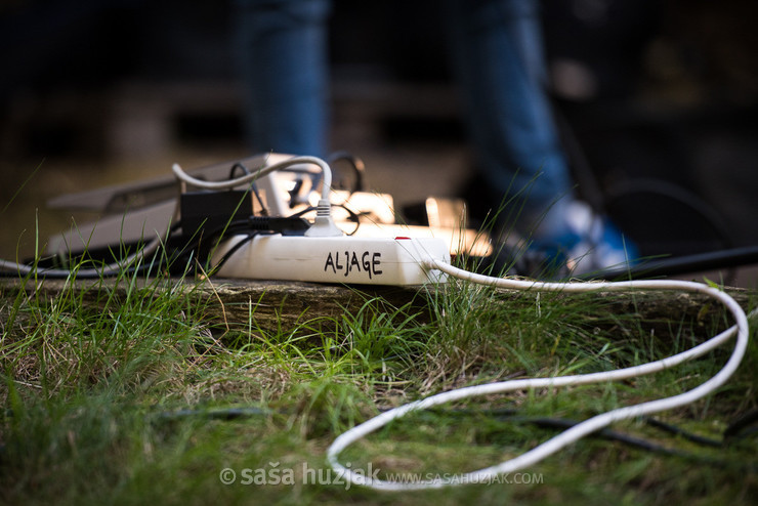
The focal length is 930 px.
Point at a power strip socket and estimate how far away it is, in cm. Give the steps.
Location: (334, 258)
Endpoints: (213, 258), (449, 260)
Size in pixels = √((449 - 213)² + (260 - 258)²) = 236 px
Actual size ≈ 28.2 cm
Distance from the camera = focal length · actual size / size in pixels = 930 · 28.2 / 236 = 111.1 cm
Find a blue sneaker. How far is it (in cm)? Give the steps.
Location: (583, 242)
Endpoints: (535, 230), (637, 253)
Size in pixels = √((637 - 535)² + (253 - 230)²) = 105 px
Actual size ≈ 20.0 cm
Distance from the camera = focal length · actual size / size in pixels = 930 · 20.0 / 105 = 177.1 cm
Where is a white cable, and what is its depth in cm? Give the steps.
Location: (554, 382)
Endpoints: (327, 459), (745, 318)
Size in pixels = √((745 - 327)² + (459 - 318)²) = 441 px
Actual size ≈ 43.8 cm
Distance from the camera = focal length · actual size / size in pixels = 930 · 43.8 / 441 = 92.4 cm
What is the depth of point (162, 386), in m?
1.024
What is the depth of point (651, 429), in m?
0.924
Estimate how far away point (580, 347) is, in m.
1.058
